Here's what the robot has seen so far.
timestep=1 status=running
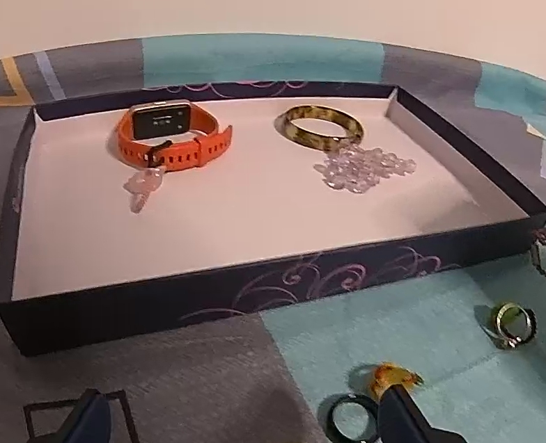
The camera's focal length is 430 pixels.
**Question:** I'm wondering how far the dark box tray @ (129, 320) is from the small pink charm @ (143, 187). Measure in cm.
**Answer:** They're about 9.8 cm apart.

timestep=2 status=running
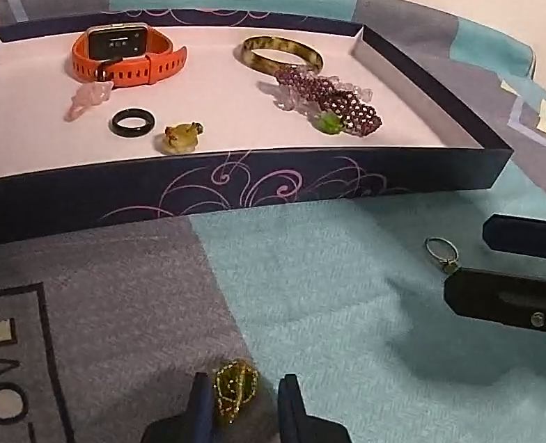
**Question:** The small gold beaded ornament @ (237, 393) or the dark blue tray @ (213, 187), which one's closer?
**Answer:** I'd say the small gold beaded ornament.

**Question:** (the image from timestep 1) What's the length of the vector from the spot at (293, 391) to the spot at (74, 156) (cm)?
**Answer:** Somewhere around 20.4 cm.

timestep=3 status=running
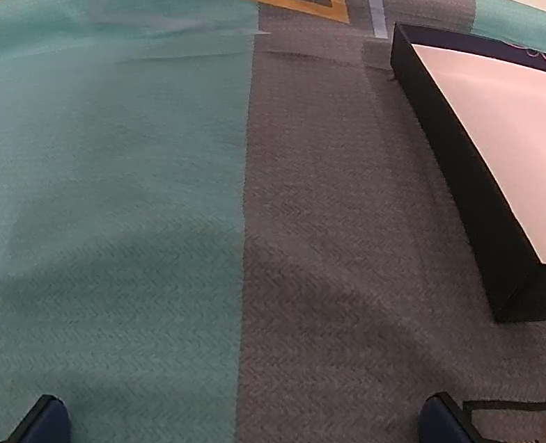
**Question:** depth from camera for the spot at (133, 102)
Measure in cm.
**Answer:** 21.4 cm from the camera.

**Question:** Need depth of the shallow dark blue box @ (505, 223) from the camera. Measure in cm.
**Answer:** About 12.2 cm.

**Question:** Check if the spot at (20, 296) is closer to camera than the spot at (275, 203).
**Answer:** yes

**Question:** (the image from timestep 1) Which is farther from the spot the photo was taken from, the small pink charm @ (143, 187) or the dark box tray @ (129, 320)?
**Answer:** The small pink charm lies farther out.

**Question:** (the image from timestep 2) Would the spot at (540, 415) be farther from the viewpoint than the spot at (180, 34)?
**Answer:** no

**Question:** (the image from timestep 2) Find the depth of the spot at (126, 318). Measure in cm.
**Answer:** About 13.5 cm.

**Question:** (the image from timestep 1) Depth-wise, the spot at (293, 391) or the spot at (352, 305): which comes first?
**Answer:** Should be the spot at (293, 391).

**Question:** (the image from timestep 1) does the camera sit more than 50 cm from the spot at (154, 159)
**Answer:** no

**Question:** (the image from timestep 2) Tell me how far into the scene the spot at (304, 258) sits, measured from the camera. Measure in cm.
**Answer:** The camera is 17.2 cm from the spot at (304, 258).

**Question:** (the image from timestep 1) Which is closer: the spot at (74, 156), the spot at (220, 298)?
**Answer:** It's the spot at (220, 298).

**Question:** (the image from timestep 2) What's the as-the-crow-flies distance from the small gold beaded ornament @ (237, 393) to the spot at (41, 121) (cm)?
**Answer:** It comes to 17.3 cm.

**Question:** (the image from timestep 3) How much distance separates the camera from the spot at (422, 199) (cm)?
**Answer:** The camera is 16.7 cm from the spot at (422, 199).

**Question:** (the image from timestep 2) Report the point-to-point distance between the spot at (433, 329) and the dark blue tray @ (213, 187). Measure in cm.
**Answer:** Just about 10.5 cm.

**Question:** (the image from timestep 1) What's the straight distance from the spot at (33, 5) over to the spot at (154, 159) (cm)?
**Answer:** Approximately 20.7 cm.

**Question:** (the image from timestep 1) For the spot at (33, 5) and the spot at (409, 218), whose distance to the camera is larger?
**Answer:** The spot at (33, 5) lies farther out.

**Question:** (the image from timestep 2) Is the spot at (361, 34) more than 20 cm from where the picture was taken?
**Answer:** yes

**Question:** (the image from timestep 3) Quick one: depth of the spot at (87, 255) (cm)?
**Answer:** It's about 13.9 cm away.

